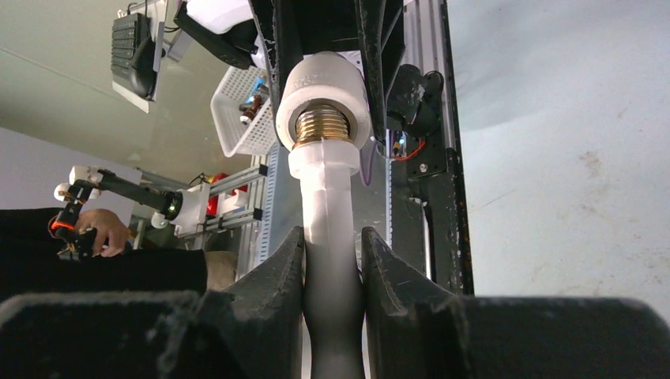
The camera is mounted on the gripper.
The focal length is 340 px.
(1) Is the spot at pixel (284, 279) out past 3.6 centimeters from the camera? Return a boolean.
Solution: true
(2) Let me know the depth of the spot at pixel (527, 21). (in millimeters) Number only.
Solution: 541
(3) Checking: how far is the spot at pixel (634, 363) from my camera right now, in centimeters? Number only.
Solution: 3.0
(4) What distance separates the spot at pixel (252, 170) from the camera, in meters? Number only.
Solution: 0.920
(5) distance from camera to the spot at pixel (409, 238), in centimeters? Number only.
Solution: 56.8
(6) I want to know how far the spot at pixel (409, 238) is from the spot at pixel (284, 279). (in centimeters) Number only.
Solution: 50.2
